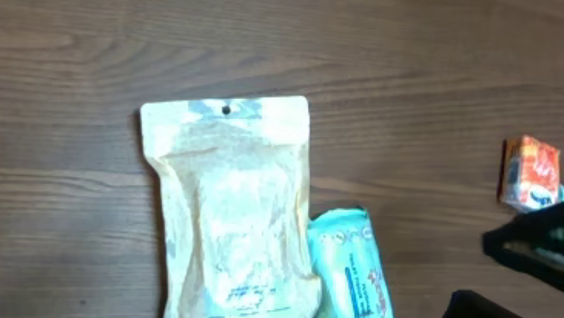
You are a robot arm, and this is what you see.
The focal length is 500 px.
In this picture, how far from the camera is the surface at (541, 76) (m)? Approximately 0.650 m.
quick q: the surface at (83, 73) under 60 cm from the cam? Yes
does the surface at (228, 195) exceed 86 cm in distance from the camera No
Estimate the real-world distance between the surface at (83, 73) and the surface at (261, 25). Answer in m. 0.184 m
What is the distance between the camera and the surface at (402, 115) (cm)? Close to 56.0 cm.
